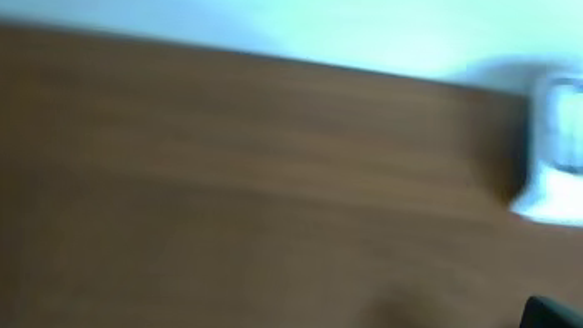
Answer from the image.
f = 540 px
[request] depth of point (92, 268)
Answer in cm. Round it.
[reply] That's 47 cm.
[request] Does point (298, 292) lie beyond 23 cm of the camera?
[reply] yes
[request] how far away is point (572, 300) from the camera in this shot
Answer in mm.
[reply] 522 mm or so.
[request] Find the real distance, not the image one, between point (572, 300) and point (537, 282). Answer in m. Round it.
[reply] My estimate is 0.03 m.
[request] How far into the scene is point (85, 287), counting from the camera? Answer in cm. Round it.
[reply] Close to 46 cm.
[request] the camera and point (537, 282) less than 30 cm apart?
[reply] no
